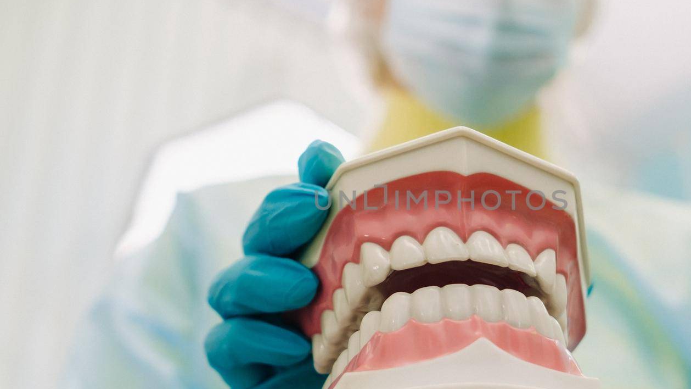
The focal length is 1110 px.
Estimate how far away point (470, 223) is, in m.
0.322
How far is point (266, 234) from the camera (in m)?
0.364
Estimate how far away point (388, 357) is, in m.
0.301
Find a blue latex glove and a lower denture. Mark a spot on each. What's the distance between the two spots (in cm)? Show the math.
Blue latex glove: pixel (268, 294), depth ≈ 35.5 cm
Lower denture: pixel (454, 341), depth ≈ 30.0 cm
Gap across the image ≈ 5.9 cm
Depth gap = 35.5 - 30.0 = 5.5 cm
Distance = √(gap across the image² + depth gap²) = √(5.9² + 5.5²) = 8.1 cm
